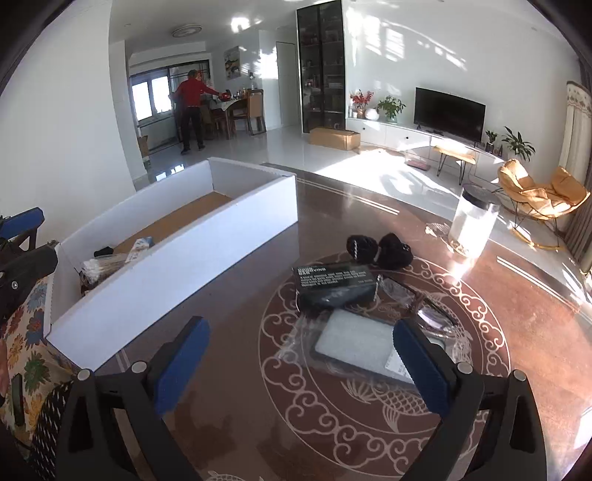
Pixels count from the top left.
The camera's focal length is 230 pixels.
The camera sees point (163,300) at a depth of 27.6 cm.
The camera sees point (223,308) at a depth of 30.1 cm.
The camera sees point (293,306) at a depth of 29.9 cm.
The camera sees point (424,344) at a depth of 8.7 cm.
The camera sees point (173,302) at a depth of 29.2 cm.
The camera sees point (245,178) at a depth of 49.7 cm.
